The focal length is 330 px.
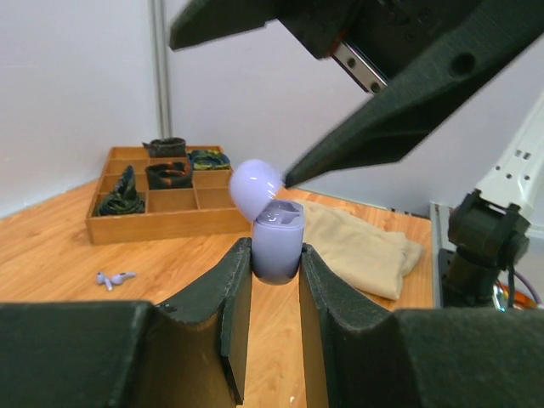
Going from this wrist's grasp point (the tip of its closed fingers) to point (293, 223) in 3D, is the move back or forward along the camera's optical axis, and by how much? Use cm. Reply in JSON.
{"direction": "back", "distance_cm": 2.4}

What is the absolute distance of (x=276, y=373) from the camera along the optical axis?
35.3 centimetres

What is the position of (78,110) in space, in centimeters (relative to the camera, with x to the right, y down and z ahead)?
(-41.8, -20.4, 69.1)

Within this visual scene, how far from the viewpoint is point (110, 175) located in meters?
0.650

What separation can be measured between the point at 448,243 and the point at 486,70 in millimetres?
555

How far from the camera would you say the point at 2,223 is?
55.7 cm

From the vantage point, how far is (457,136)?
2.269 ft

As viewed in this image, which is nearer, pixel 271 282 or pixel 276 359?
pixel 271 282

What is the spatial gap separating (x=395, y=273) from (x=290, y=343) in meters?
0.190

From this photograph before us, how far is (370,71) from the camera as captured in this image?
0.184 m

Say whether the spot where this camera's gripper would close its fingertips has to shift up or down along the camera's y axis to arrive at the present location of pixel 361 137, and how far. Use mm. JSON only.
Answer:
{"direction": "up", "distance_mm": 47}

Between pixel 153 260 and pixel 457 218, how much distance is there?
0.438 m

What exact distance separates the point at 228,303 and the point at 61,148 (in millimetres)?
752

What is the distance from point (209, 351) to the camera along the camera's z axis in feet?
0.187

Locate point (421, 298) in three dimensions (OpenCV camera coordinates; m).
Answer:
(0.207, 0.132, 0.474)

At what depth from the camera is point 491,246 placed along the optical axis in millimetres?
404

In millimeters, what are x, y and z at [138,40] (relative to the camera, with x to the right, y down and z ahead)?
(-333, -402, 792)

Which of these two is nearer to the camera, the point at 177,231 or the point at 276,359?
the point at 276,359

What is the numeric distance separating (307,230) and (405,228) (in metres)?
0.240

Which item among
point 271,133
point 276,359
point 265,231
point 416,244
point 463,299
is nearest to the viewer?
point 265,231

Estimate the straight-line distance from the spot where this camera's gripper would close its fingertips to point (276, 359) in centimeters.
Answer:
26.6

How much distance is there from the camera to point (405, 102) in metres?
0.128

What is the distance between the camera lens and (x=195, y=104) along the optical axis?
0.892 meters

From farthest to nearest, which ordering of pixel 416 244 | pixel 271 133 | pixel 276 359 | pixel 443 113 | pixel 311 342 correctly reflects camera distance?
pixel 271 133
pixel 416 244
pixel 276 359
pixel 443 113
pixel 311 342

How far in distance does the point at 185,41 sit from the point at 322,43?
3.05 inches

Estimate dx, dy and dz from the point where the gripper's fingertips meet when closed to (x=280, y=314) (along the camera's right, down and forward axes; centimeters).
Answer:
(0.5, 12.0, 28.1)

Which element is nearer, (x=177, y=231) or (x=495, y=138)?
(x=177, y=231)
